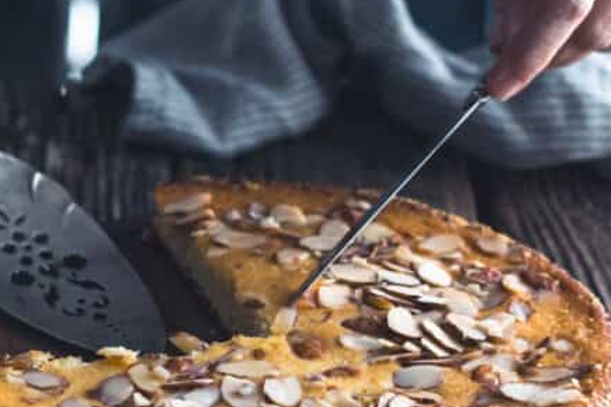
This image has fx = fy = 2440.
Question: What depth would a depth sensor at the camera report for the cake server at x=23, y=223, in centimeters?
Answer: ~90.5 centimetres

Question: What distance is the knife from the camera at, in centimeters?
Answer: ~88.6 centimetres

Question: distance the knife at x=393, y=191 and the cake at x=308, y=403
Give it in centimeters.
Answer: ~12.4 centimetres

